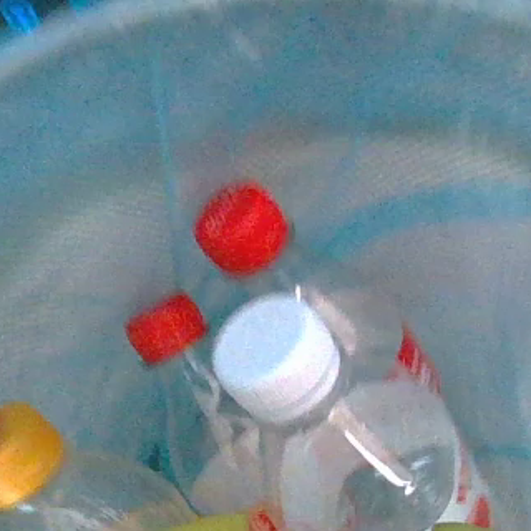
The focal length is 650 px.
The direct distance between the orange cap seen at (5, 457) and the white cap seen at (274, 349) works out to 0.10 m.
In this photo, of the white cap seen at (274, 349) and the orange cap seen at (5, 457), the one closer to the camera is the white cap.
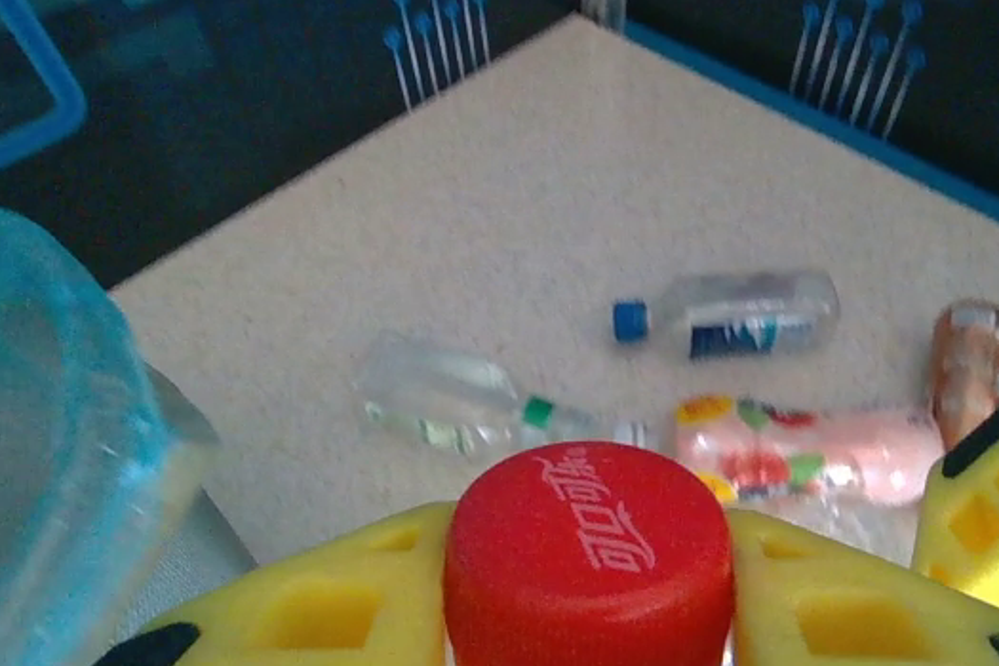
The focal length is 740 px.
The direct distance between the pink-labelled bottle seen at (754, 451) and the blue-capped bottle seen at (750, 311) works out to 0.12 m.
In this photo, of the pink-labelled bottle seen at (754, 451) and the red-capped bottle seen at (588, 581), the one closer to the camera is the red-capped bottle.
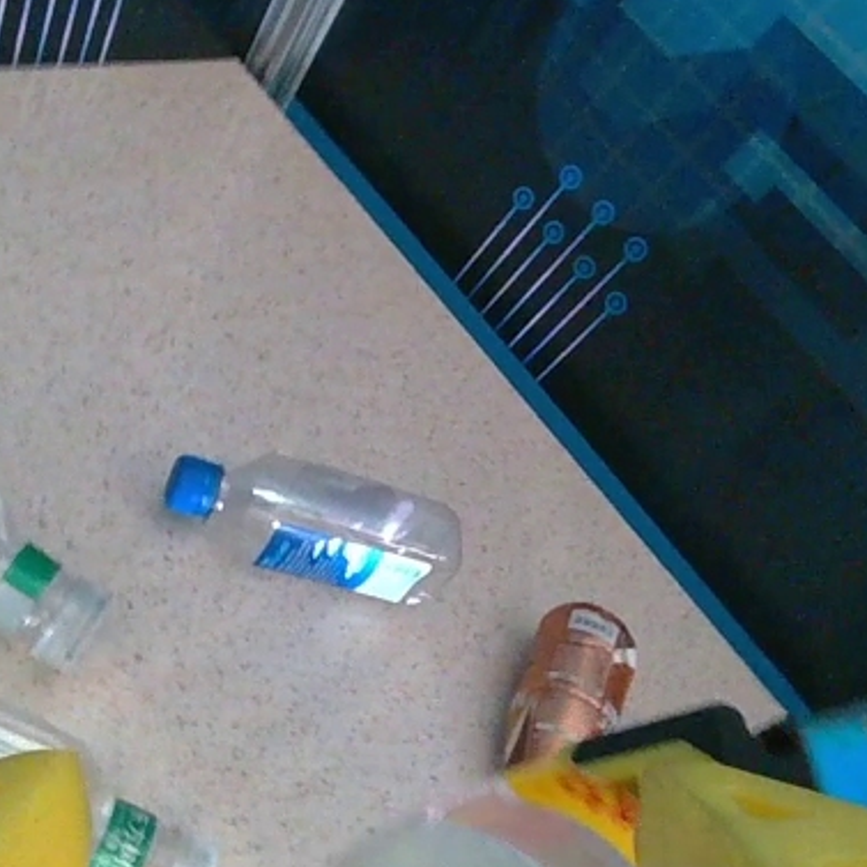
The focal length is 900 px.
The direct distance between the green label seen at (120, 856) and the blue-capped bottle seen at (309, 520) works out to 0.19 m.
In this photo, of the blue-capped bottle seen at (309, 520) and the green label seen at (120, 856), the one closer to the camera is the green label.
